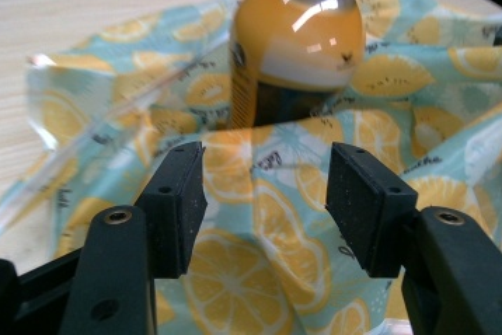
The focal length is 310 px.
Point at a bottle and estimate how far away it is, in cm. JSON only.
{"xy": [297, 37], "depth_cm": 11.4}
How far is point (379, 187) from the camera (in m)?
0.077
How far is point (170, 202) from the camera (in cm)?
7.5
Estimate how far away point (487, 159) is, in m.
0.109
